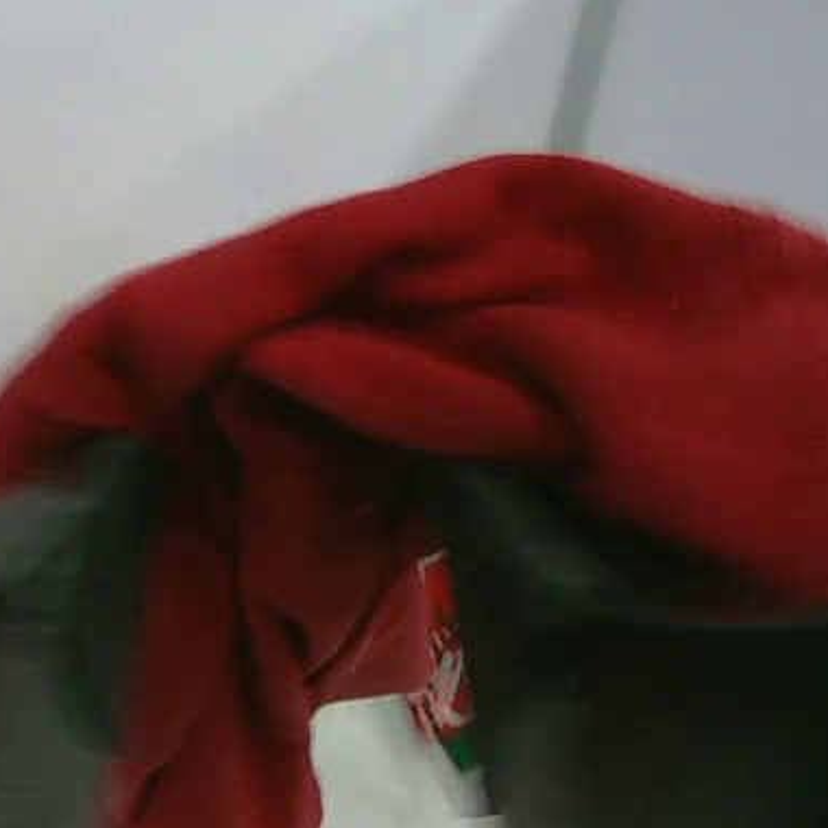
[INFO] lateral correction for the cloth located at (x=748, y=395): right
